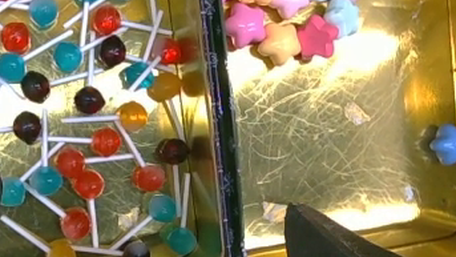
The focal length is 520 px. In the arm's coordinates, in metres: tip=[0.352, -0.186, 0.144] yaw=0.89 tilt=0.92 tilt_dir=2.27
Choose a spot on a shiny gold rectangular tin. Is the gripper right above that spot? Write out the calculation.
Shiny gold rectangular tin: at (330, 135)
Going straight down, the gripper lands at: (91, 194)
Error right in the image ≈ 0.138 m
Error up in the image ≈ 0.032 m
Image right, in the arm's axes = (cos(yaw), sin(yaw)) = (cos(0.89), sin(0.89)) = (0.629, 0.777)
Image up, in the arm's axes = (-sin(yaw), cos(yaw)) = (-0.777, 0.629)
Move = error right × image right + error up × image up = 0.138 × (0.629, 0.777) + 0.032 × (-0.777, 0.629) = (0.062, 0.127) m
New position = tip + move = (0.352, -0.186) + (0.062, 0.127) = (0.414, -0.059) m
Length of the move = √(0.062² + 0.127²) = 0.141 m
Lined up (within 0.02 m)? 0.141 ≥ 0.02, so no
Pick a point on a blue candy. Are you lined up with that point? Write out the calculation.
Blue candy: at (451, 145)
Going straight down, the gripper lands at: (91, 194)
Error right in the image ≈ 0.210 m
Error up in the image ≈ 0.026 m
Image right, in the arm's axes = (cos(yaw), sin(yaw)) = (cos(0.89), sin(0.89)) = (0.629, 0.777)
Image up, in the arm's axes = (-sin(yaw), cos(yaw)) = (-0.777, 0.629)
Move = error right × image right + error up × image up = 0.210 × (0.629, 0.777) + 0.026 × (-0.777, 0.629) = (0.112, 0.180) m
New position = tip + move = (0.352, -0.186) + (0.112, 0.180) = (0.464, -0.006) m
Length of the move = √(0.112² + 0.180²) = 0.212 m
Lined up (within 0.02 m)? 0.212 ≥ 0.02, so no
